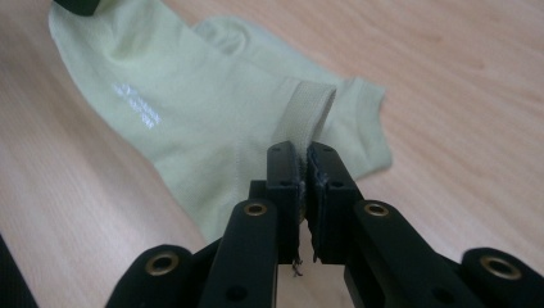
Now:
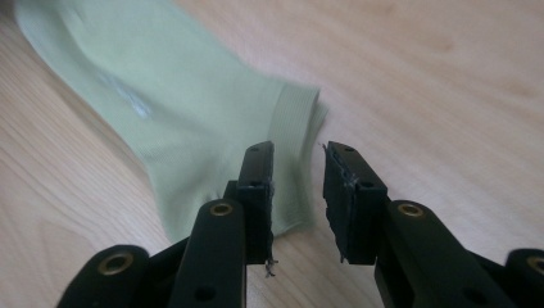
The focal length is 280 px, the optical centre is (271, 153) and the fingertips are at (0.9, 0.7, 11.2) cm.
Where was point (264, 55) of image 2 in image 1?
[353, 61]
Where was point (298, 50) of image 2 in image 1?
[376, 59]
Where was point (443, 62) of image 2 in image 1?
[478, 75]
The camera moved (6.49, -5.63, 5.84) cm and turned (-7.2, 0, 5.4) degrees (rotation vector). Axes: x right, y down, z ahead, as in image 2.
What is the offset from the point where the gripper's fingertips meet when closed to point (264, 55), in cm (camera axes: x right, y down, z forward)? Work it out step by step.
Match in image 1: (353, 61)
Lens distortion: small
Without the rotation = (353, 61) rotated by (7.2, 0, -5.4) degrees = (346, 12)
Shift in x = 346 - 264 = 82 px
Pixels from centre = 346 - 271 = 75 px
Depth = (focal length · move right - pixels from centre · move ahead) / shift = (280 · 6.49 - 75 · 5.84) / 82 = (1817.2 - 438) / 82 = 1379.2 / 82 = 16.8 cm
Right of the camera = (x - centre x) · depth / focal length = (264 - 271) · 16.8 / 280 = -0.4 cm
Down from the camera = (y - centre y) · depth / focal length = (55 - 153) · 16.8 / 280 = -5.9 cm
Offset = (right, down, depth) - fingertips = (-0.4, -5.9, 16.8) - (0.9, 0.7, 11.2) = (-1.3, -6.6, 5.6) cm
Between the fingers? no
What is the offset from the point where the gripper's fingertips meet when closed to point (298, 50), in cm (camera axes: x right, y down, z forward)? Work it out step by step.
Match in image 1: (376, 59)
Lens distortion: small
Without the rotation = (376, 59) rotated by (7.2, 0, -5.4) degrees = (370, 8)
Shift in x = 370 - 298 = 72 px
Pixels from centre = 370 - 271 = 99 px
Depth = (focal length · move right - pixels from centre · move ahead) / shift = (280 · 6.49 - 99 · 5.84) / 72 = (1817.2 - 578.16) / 72 = 1239.04 / 72 = 17.2 cm
Right of the camera = (x - centre x) · depth / focal length = (298 - 271) · 17.2 / 280 = 1.7 cm
Down from the camera = (y - centre y) · depth / focal length = (50 - 153) · 17.2 / 280 = -6.3 cm
Offset = (right, down, depth) - fingertips = (1.7, -6.3, 17.2) - (0.9, 0.7, 11.2) = (0.8, -7.0, 6.0) cm
Between the fingers? no
